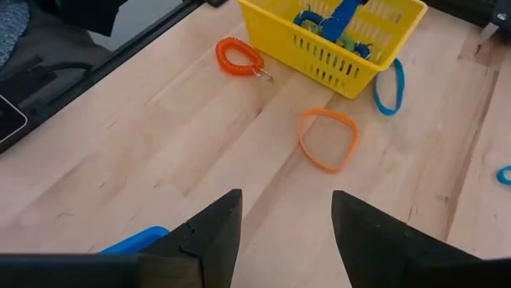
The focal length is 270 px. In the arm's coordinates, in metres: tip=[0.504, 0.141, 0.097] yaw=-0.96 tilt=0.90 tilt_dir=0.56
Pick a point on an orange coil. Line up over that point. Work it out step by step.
Orange coil: at (230, 42)
Where the gripper would land: (273, 251)
Offset right in the picture ~ -0.045 m
Offset up in the picture ~ 0.210 m
Picture right, in the arm's axes = (cos(yaw), sin(yaw)) = (cos(-0.96), sin(-0.96)) = (0.574, -0.819)
Picture up, in the arm's axes = (-sin(yaw), cos(yaw)) = (0.819, 0.574)
Move = offset right * picture right + offset up * picture up = -0.045 * (0.574, -0.819) + 0.210 * (0.819, 0.574) = (0.146, 0.157) m
Target = tip + move = (0.504, 0.141) + (0.146, 0.157) = (0.650, 0.298) m
Distance to move = sqrt(0.146**2 + 0.157**2) = 0.214 m
Lined up to begin with (within 0.02 m)? 0.214 >= 0.02, so no
